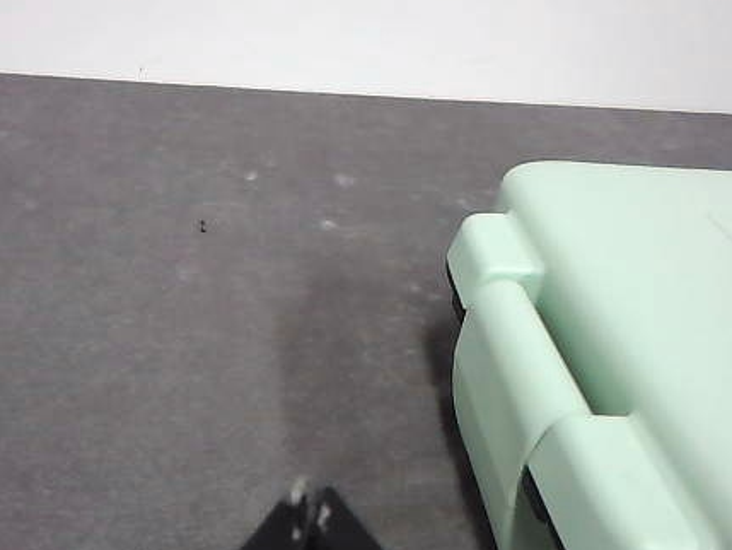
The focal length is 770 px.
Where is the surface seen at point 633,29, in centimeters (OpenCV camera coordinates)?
(23.4, -21.4, 72.0)

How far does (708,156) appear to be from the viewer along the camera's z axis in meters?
0.648

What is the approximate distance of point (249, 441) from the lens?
0.987ft

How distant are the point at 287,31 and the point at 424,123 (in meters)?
0.144

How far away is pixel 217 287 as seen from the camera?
39.8 centimetres

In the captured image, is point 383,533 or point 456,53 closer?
point 383,533

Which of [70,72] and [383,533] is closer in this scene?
[383,533]

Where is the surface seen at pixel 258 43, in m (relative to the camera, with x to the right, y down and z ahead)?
(-0.094, -0.200, 0.683)

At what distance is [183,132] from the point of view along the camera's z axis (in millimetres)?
589

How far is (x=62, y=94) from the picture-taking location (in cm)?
64.0

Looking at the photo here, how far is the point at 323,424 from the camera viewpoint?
314 millimetres

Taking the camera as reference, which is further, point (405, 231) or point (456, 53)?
point (456, 53)

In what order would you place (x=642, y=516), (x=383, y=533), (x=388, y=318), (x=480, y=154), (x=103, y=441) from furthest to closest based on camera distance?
1. (x=480, y=154)
2. (x=388, y=318)
3. (x=103, y=441)
4. (x=383, y=533)
5. (x=642, y=516)

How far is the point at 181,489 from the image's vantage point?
275mm

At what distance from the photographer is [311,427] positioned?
31.1 cm

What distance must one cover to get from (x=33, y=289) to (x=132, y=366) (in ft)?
0.276

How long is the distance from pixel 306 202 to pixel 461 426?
0.803ft

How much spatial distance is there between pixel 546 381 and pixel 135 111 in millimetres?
482

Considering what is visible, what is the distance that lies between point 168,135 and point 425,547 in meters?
0.411

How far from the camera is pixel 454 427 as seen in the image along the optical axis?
321 mm

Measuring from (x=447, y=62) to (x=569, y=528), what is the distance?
1.904ft

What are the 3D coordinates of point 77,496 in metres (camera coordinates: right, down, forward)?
(-0.102, 0.079, 0.266)

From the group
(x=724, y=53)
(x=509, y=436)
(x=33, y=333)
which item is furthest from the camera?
(x=724, y=53)
